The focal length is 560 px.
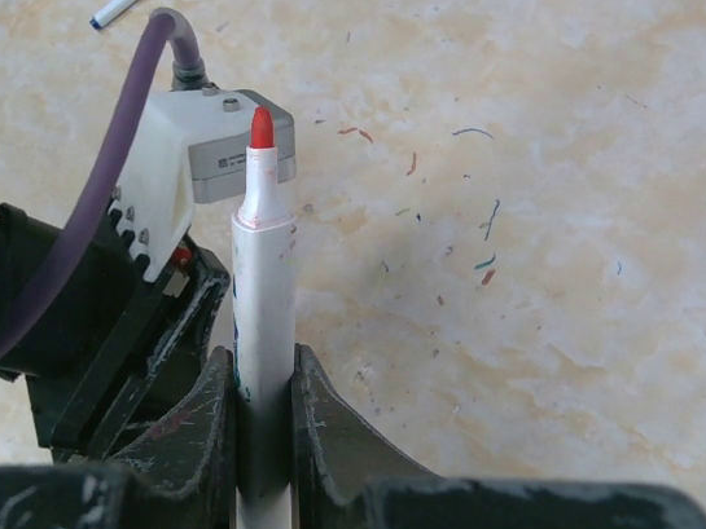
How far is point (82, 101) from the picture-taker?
385 mm

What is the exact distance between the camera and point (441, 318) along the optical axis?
0.997ft

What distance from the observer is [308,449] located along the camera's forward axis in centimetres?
8.1

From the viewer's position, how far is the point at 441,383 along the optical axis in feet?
0.96

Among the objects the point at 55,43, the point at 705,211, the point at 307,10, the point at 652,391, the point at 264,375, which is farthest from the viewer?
the point at 55,43

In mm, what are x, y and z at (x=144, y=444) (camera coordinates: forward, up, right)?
(78, -26, -30)

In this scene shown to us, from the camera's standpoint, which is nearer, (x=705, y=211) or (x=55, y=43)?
(x=705, y=211)

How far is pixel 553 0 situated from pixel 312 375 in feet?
1.05

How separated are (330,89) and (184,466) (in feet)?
1.04

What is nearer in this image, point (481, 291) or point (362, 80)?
point (481, 291)

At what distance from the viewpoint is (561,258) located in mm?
305

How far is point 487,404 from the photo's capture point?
28.8 centimetres

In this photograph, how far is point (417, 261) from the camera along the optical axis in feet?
1.03

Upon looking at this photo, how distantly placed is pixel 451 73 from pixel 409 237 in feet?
0.35

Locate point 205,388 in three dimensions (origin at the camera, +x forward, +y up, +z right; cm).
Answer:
(10.4, -2.4, -2.8)

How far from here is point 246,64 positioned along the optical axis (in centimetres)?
37.2

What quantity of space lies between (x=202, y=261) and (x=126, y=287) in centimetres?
3.0

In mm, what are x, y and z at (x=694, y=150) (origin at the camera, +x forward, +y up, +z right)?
(312, 58, 175)

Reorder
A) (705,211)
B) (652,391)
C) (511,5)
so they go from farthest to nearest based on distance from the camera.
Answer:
(511,5)
(705,211)
(652,391)

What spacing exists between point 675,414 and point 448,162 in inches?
6.63

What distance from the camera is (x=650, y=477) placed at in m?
0.27

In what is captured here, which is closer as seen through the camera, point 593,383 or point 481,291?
point 593,383

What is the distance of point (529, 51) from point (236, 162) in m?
0.23
